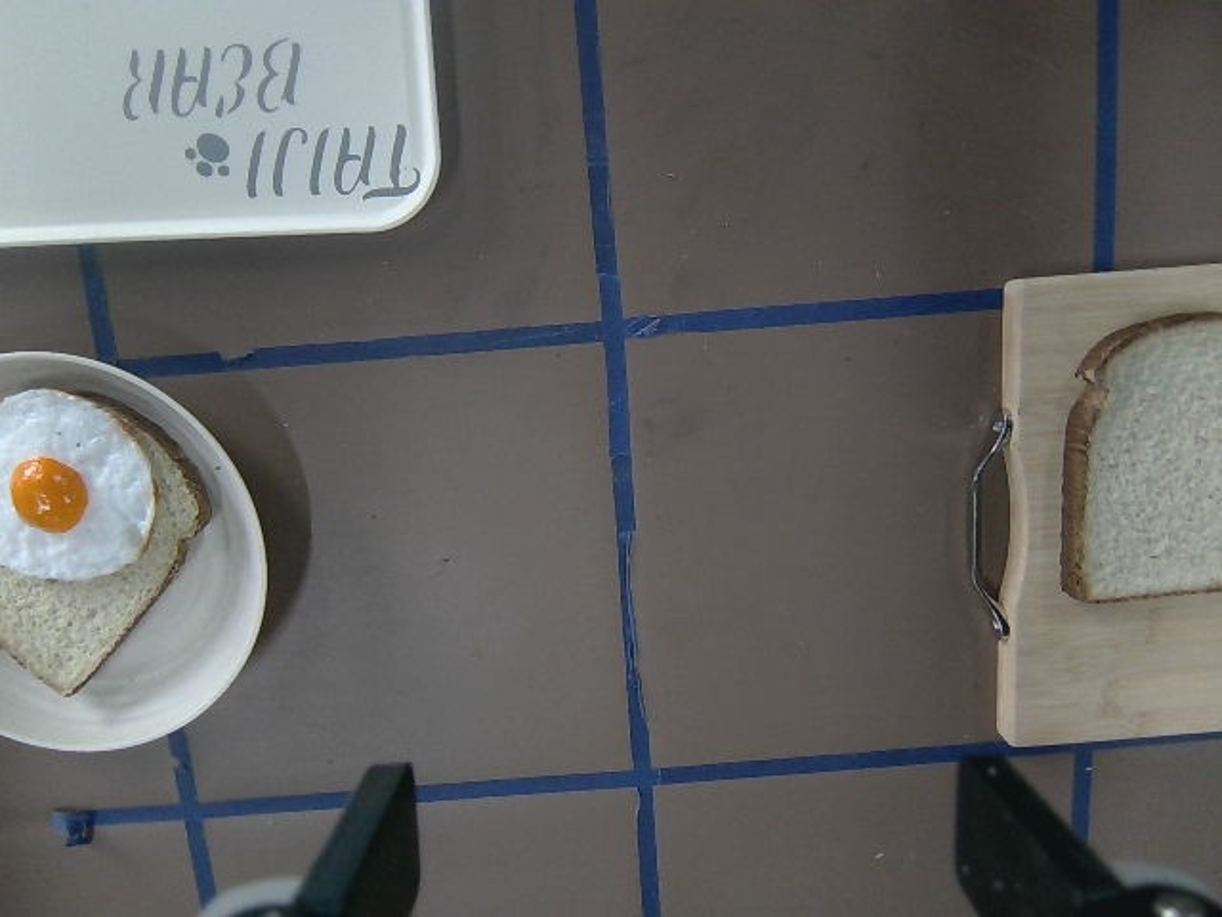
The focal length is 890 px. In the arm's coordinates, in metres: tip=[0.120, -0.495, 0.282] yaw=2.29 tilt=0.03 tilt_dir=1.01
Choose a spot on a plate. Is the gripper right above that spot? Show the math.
Plate: at (188, 648)
Going straight down, the gripper lands at: (634, 492)
Error right in the image ≈ -0.230 m
Error up in the image ≈ -0.074 m
Image right, in the arm's axes = (cos(yaw), sin(yaw)) = (cos(2.29), sin(2.29)) = (-0.659, 0.752)
Image up, in the arm's axes = (-sin(yaw), cos(yaw)) = (-0.752, -0.659)
Move = error right × image right + error up × image up = -0.230 × (-0.659, 0.752) + (-0.074) × (-0.752, -0.659) = (0.207, -0.124) m
Goal = tip + move = (0.120, -0.495) + (0.207, -0.124) = (0.327, -0.619) m
Distance to move = √(0.207² + (-0.124)²) = 0.241 m
Lined up (within 0.02 m)? 0.241 ≥ 0.02, so no
